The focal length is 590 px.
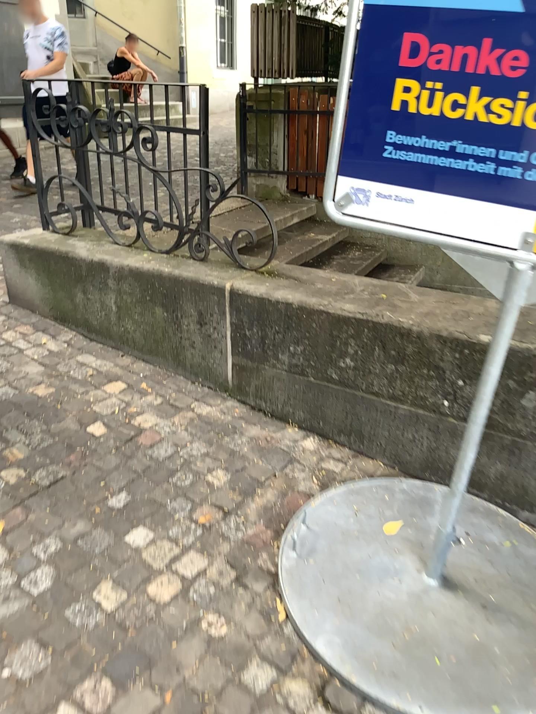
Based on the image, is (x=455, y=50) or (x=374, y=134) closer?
(x=455, y=50)

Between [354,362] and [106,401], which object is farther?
[106,401]

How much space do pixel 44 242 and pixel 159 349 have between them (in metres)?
0.94

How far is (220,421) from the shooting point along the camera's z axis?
2584 millimetres

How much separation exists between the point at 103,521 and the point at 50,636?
1.45 ft

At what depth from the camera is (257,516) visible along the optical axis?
206cm

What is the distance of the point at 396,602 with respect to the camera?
172cm

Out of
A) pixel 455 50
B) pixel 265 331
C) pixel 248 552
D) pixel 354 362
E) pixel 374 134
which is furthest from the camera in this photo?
pixel 265 331

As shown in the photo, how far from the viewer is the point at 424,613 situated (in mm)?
1692

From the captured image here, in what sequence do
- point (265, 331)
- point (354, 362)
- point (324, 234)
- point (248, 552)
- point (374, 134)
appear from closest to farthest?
point (374, 134) < point (248, 552) < point (354, 362) < point (265, 331) < point (324, 234)

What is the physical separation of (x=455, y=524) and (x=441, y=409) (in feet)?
1.34

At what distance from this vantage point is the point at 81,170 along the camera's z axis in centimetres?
376

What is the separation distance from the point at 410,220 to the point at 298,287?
3.40 feet

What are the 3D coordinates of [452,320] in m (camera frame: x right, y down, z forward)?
(0.67, -0.10, 2.15)

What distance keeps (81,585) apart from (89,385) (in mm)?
1179

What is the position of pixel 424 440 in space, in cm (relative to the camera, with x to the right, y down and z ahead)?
(60, 35, 227)

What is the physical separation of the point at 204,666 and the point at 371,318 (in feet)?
4.26

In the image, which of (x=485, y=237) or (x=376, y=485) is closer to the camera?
(x=485, y=237)

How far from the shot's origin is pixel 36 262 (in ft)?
10.8

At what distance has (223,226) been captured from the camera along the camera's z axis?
4488 millimetres

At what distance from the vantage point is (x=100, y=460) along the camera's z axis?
227 centimetres

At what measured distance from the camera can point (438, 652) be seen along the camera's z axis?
62.3 inches

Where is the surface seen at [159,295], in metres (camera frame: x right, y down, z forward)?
(-0.50, -0.25, 2.78)
